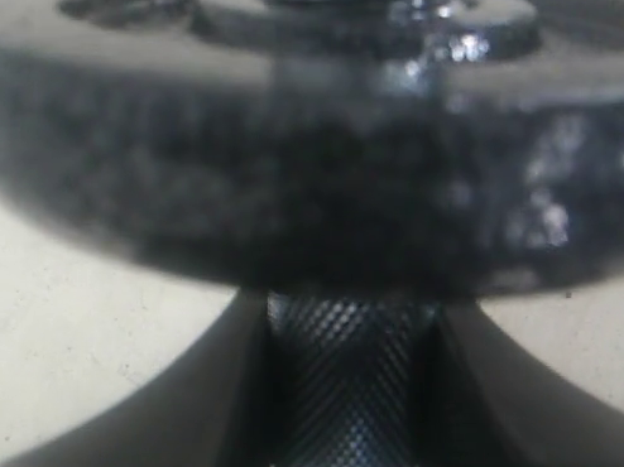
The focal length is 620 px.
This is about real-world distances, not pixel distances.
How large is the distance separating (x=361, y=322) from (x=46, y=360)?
0.615 feet

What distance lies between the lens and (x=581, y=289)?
0.183 meters

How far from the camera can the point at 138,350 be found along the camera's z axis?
23.1 centimetres

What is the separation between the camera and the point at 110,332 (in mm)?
235

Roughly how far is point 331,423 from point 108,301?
158mm

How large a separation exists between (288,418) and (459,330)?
0.030 meters

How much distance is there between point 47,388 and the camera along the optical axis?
0.798 ft

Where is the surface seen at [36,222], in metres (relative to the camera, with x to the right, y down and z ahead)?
(-0.106, -0.005, 0.248)

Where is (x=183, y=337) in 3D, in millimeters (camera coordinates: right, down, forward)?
(-45, 36, 225)

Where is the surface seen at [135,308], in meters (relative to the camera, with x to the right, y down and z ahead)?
(-0.064, 0.027, 0.232)

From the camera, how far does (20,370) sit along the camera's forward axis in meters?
0.248

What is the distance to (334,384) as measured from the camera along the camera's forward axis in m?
0.097

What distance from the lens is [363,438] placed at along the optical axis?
0.098 m

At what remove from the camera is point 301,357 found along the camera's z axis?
0.323 feet

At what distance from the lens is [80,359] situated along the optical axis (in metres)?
0.239
